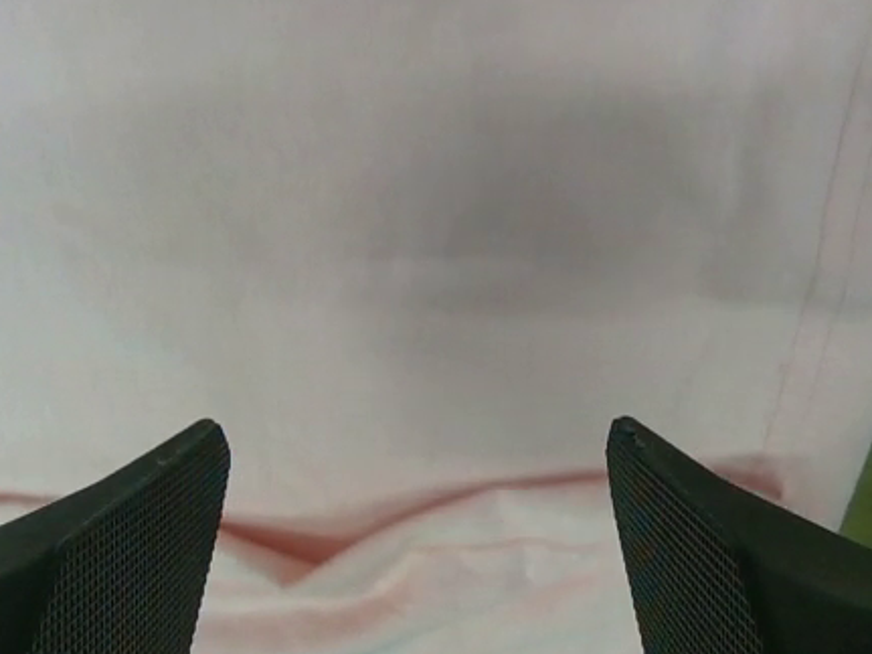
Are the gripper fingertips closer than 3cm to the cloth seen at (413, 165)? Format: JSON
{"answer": false}
